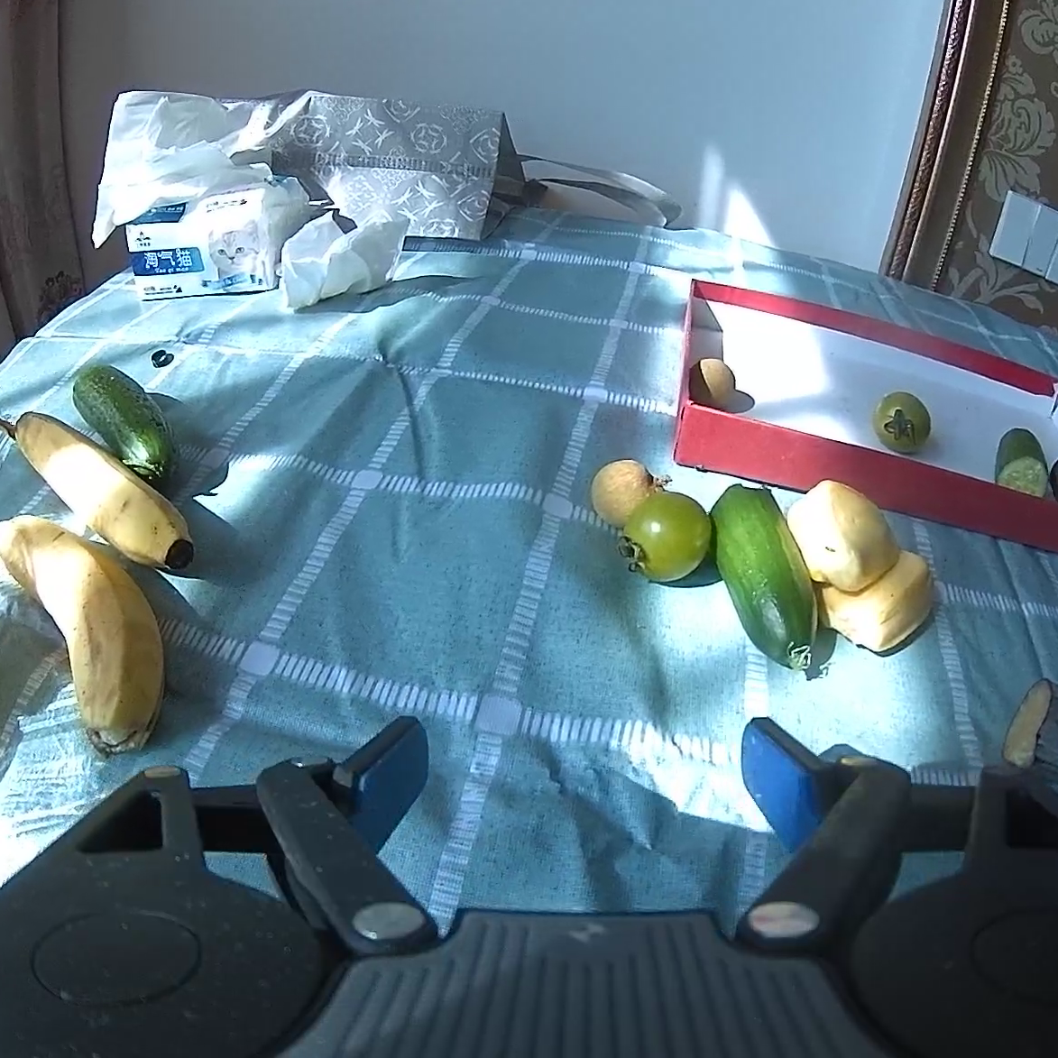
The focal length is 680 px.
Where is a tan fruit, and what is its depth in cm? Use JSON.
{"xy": [622, 491], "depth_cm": 27.3}
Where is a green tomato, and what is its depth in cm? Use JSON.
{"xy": [667, 536], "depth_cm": 25.0}
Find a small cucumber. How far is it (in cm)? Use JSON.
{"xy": [124, 423], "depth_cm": 26.4}
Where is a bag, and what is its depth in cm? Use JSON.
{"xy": [392, 164], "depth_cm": 48.2}
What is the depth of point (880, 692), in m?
0.238
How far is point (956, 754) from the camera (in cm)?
21.8
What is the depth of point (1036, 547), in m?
0.315
